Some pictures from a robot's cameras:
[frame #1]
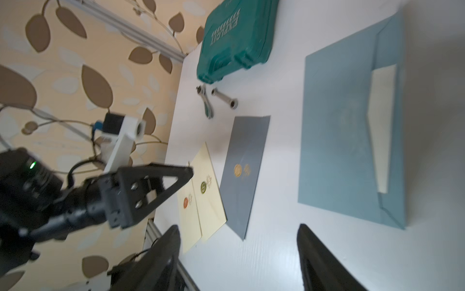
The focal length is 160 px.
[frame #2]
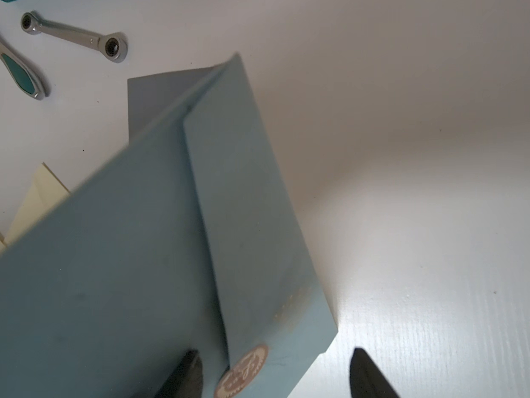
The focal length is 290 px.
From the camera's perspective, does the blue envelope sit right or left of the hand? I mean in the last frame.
Left
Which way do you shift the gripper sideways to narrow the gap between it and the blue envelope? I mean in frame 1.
Right
